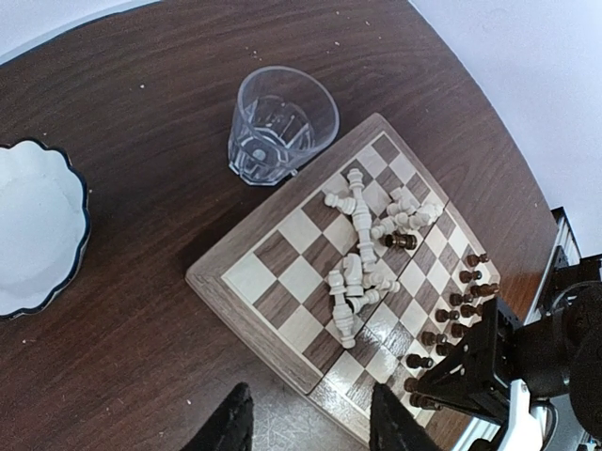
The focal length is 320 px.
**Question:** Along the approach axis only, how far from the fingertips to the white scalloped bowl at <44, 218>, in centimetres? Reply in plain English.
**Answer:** 12.6 cm from the fingertips.

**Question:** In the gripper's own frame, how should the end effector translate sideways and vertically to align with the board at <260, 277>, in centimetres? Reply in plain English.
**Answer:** The alignment correction needed for the board at <260, 277> in the gripper's frame is 4.3 cm left and 5.0 cm down.

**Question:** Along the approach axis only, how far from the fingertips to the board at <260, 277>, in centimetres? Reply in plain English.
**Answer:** 15.5 cm from the fingertips.

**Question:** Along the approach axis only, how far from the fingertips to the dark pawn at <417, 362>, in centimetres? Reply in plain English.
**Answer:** 14.6 cm from the fingertips.

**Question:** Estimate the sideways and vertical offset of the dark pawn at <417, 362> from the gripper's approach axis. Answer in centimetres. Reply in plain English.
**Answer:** It's 10.4 cm right and 14.5 cm down in the gripper's frame.

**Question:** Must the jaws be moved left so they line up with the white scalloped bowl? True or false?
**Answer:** True

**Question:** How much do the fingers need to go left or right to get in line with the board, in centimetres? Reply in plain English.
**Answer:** That's 4.3 cm left.

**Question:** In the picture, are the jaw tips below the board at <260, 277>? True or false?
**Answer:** True.

